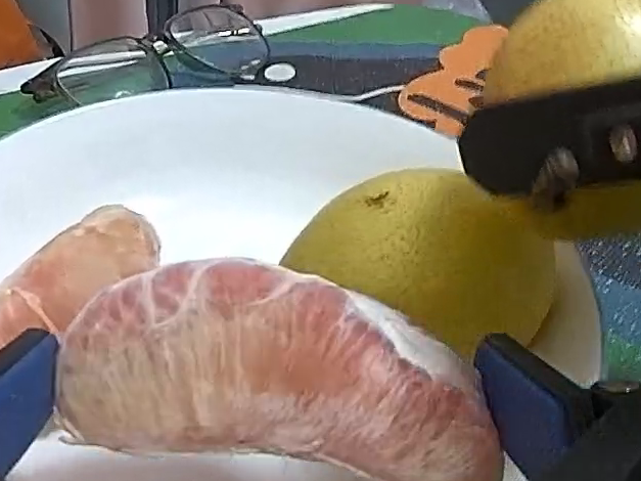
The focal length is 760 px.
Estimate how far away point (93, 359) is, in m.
0.14
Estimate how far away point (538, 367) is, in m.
0.12
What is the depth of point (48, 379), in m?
0.13
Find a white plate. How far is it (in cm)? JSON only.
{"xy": [225, 170], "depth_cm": 27.5}
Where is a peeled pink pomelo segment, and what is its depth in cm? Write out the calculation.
Location: (196, 355)
Opposite edges: (273, 452), (309, 277)
Size in pixels = √((309 - 273)² + (452 - 277)²) = 179 px
Actual size ≈ 3.4 cm
Depth = focal length × actual size / size in pixels = 760 × 3.4 / 179 = 14.4 cm
